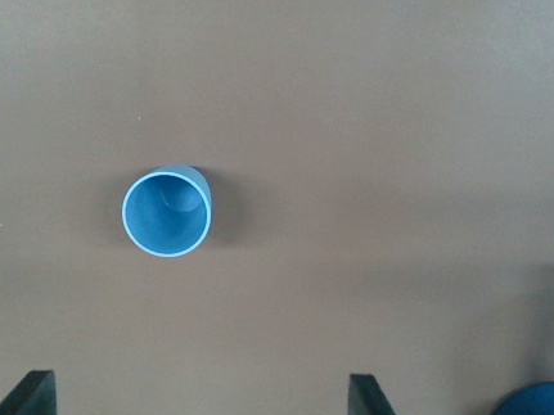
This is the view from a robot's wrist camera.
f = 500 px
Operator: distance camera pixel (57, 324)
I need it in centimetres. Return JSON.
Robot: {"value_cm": 56.9}
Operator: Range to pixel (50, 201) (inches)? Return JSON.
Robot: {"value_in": 21.0}
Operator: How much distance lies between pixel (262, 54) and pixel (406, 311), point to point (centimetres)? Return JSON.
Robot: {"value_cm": 32.9}
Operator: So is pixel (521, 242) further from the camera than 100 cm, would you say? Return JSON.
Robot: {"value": false}
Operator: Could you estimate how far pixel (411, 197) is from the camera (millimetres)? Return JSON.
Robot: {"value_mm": 549}
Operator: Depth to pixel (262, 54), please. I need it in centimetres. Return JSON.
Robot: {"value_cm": 50.6}
